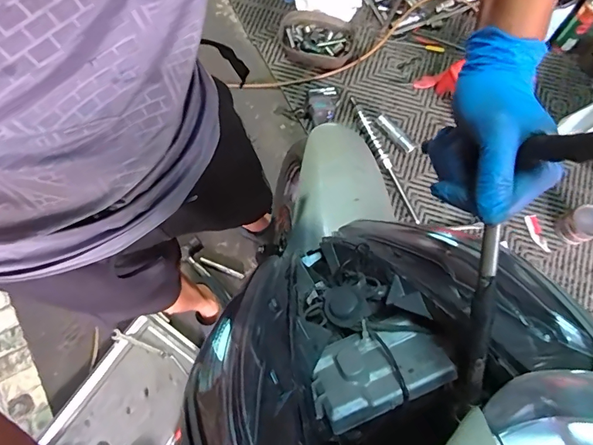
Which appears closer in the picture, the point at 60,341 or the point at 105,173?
the point at 105,173

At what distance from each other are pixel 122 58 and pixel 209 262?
1061 mm

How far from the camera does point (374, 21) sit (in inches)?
60.75

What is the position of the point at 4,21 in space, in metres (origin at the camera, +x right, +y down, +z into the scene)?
(-0.150, -0.103, 0.214)

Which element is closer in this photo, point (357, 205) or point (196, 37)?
point (196, 37)

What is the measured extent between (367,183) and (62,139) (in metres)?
0.43

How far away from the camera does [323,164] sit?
0.68 meters

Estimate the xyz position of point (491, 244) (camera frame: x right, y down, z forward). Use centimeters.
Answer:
(14.1, 1.6, 30.0)

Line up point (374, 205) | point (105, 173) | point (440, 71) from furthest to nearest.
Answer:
1. point (440, 71)
2. point (374, 205)
3. point (105, 173)

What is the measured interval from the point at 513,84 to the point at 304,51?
1.31 metres

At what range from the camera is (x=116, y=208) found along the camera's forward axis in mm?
403

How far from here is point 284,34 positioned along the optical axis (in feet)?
4.92

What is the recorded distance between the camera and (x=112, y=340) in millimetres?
1234

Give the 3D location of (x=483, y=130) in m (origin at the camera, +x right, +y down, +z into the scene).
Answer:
(0.120, -0.059, 0.267)

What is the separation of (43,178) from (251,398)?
9.91 inches

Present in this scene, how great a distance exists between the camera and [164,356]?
48.71 inches

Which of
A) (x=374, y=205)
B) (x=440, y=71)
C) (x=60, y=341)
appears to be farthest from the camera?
(x=440, y=71)

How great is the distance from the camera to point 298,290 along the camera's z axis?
1.457 ft

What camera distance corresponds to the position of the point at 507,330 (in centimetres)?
35.5

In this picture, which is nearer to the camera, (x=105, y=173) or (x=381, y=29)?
(x=105, y=173)

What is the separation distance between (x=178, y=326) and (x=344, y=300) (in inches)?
37.23

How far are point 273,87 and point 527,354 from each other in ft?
4.37

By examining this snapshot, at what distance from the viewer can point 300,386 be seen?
1.180ft
